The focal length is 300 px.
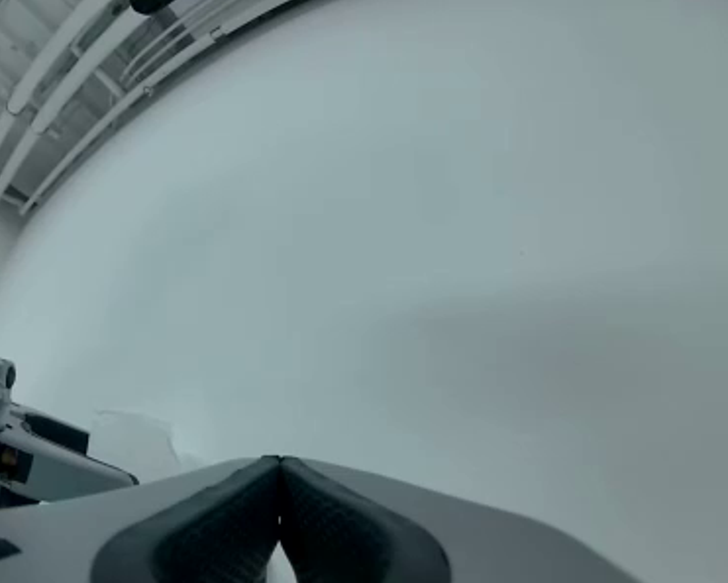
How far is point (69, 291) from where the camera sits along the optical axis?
0.49m

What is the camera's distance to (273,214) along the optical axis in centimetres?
36.8

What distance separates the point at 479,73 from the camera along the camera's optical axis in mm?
388

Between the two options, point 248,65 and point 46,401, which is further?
point 248,65

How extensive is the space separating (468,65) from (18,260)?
1.96m

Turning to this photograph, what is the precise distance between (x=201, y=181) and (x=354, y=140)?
0.959 feet

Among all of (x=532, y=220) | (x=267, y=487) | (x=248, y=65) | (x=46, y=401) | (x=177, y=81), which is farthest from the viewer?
(x=177, y=81)

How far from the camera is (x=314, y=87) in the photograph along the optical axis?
507 mm

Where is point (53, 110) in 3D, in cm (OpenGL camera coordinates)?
(-136.4, 90.1, -79.2)

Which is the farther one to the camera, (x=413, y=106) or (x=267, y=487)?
(x=413, y=106)

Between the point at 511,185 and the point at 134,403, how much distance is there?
0.51 meters

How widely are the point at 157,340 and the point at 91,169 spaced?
1.17 meters

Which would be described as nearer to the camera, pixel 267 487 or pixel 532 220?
pixel 267 487

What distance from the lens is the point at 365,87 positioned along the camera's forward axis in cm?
45.2

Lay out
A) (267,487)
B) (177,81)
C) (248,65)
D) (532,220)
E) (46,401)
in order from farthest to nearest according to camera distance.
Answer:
(177,81), (248,65), (46,401), (532,220), (267,487)

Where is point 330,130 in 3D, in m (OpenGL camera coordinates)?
(-0.042, 0.242, -0.419)

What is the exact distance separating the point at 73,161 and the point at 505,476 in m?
2.00

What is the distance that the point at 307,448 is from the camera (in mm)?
221

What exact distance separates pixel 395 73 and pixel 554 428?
0.53 m

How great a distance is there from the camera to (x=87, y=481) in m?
0.11

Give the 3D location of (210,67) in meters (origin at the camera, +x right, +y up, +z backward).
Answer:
(-0.488, 0.803, -0.816)

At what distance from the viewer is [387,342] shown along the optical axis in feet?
0.81

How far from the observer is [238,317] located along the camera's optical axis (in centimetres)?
30.9
